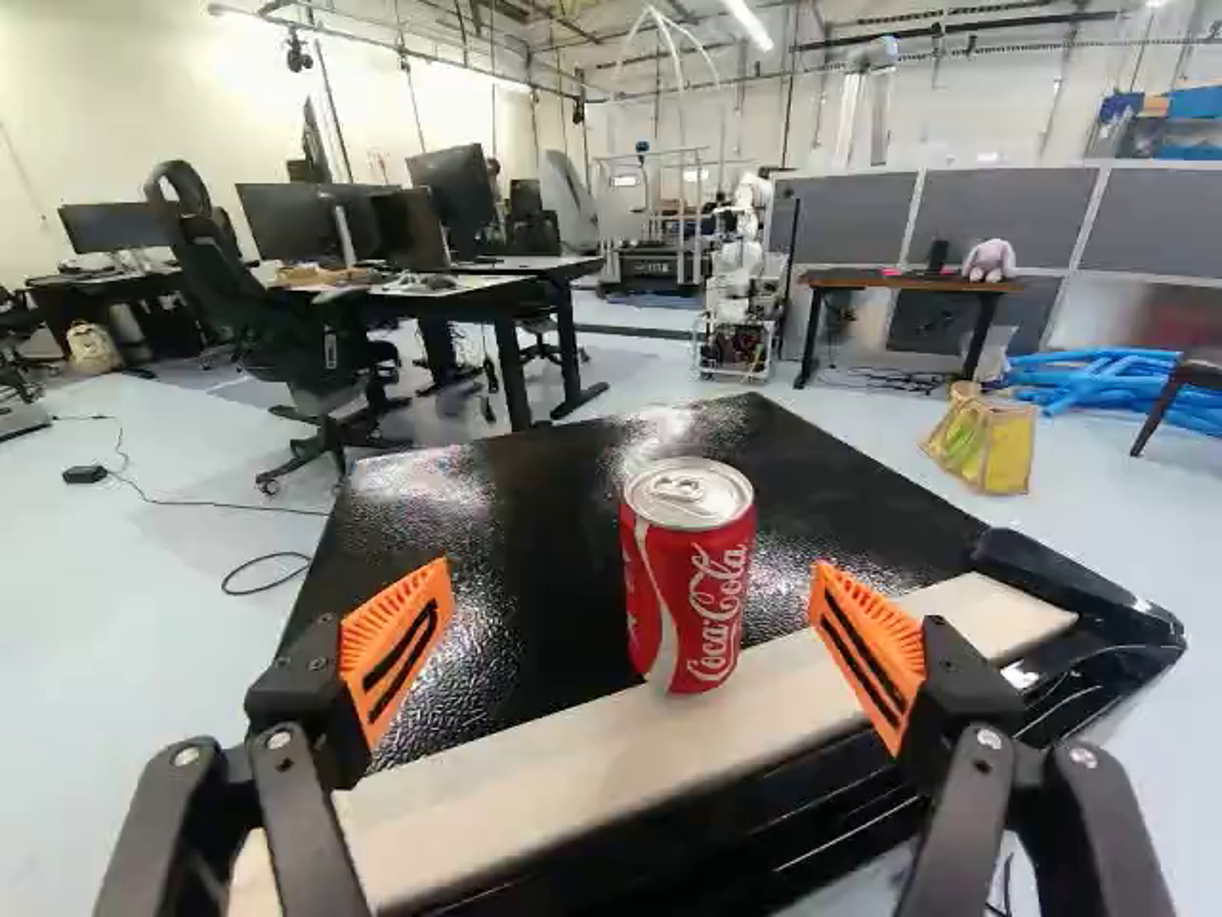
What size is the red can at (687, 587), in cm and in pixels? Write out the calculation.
Actual size ≈ 11.0 cm
Edge pixels: (687, 459), (687, 692)
Size in pixels = 692 - 459 = 233 px
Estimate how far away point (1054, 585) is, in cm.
26.0
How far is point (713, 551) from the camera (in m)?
0.174
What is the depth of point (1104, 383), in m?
2.303
